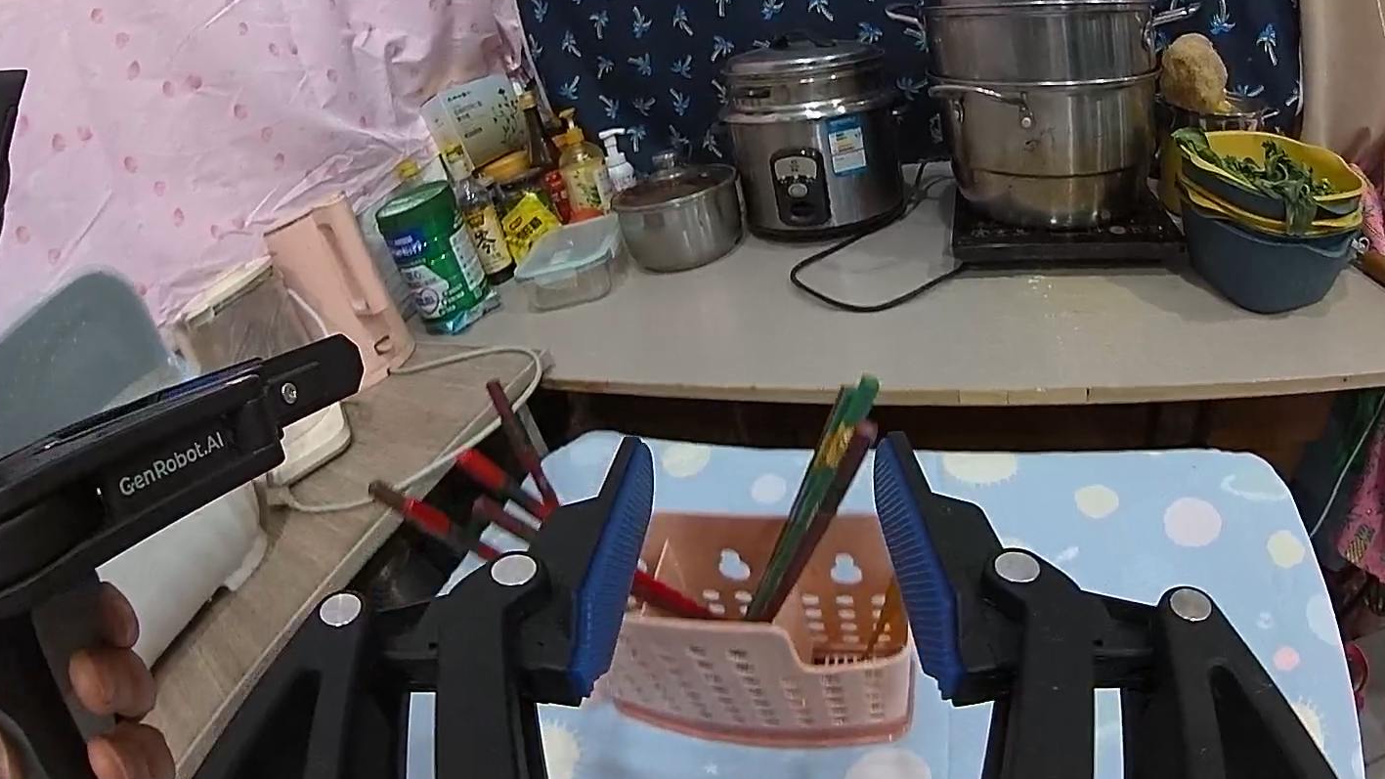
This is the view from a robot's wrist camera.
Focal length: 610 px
Which way would a fan aimed from the stacked steel steamer at the rice cooker push the air, left or right as seen by the camera?
=> left
Should the camera pan left to bring the stacked steel steamer to the centre of the shot?
=> no
